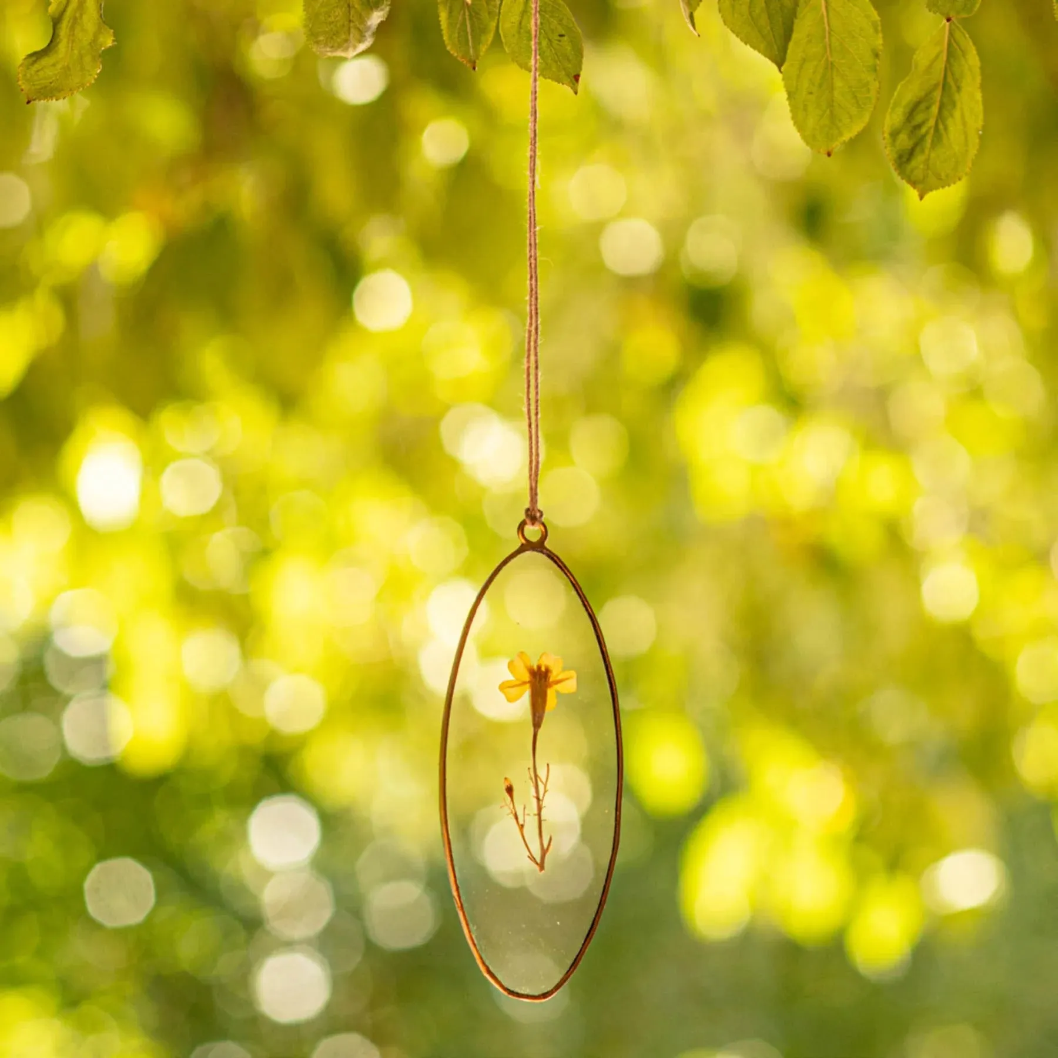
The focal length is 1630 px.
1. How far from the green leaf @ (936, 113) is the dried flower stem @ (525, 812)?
8.3 inches
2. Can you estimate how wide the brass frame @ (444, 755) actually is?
1.9 inches
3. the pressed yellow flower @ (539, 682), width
0.8 inches
